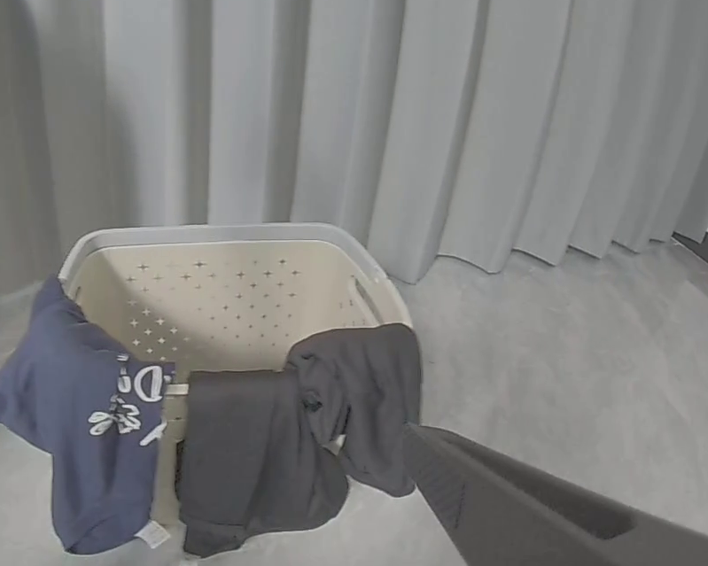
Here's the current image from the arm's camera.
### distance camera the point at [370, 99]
It's 89.8 centimetres away.

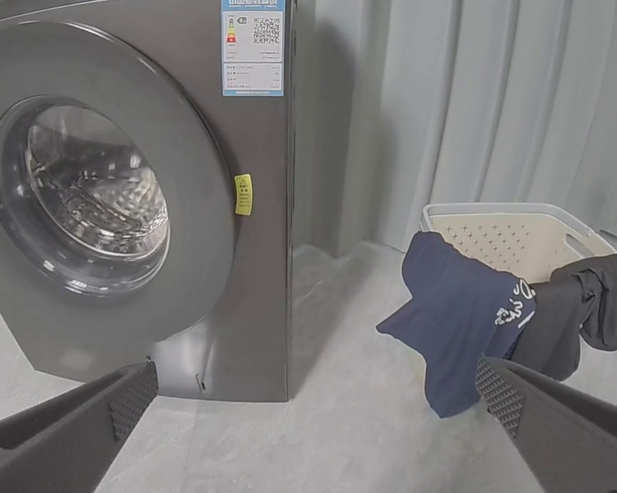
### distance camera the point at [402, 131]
It's 94.2 centimetres away.

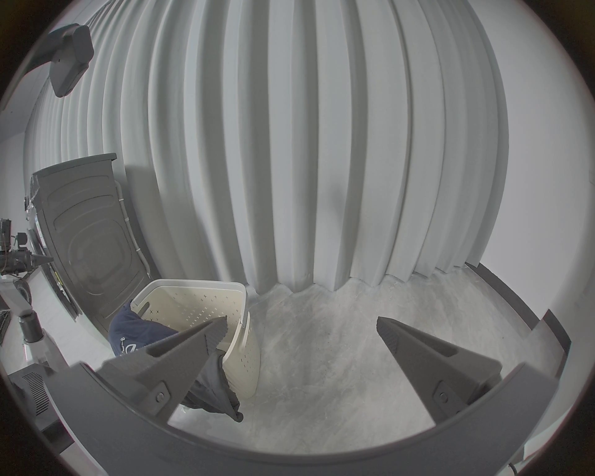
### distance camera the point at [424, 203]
It's 66.8 centimetres away.

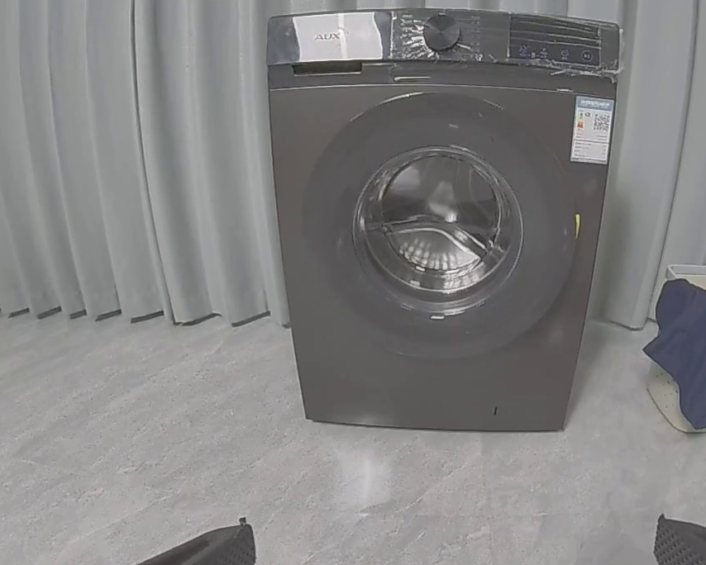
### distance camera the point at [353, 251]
It's 80.1 centimetres away.

